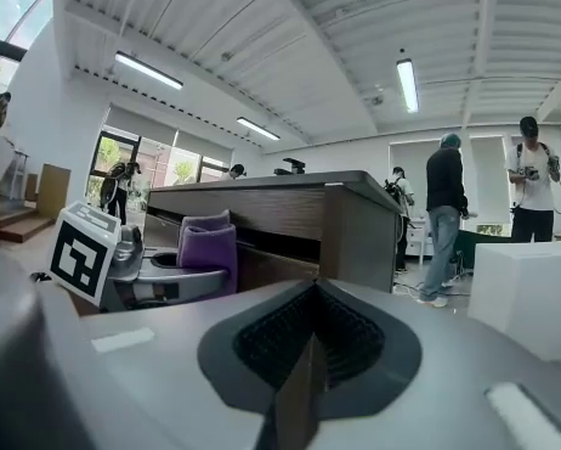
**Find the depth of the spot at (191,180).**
4527 mm

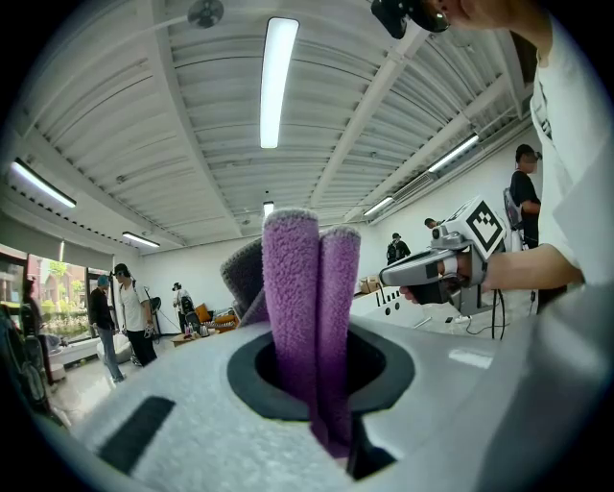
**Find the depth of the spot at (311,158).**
2069 mm

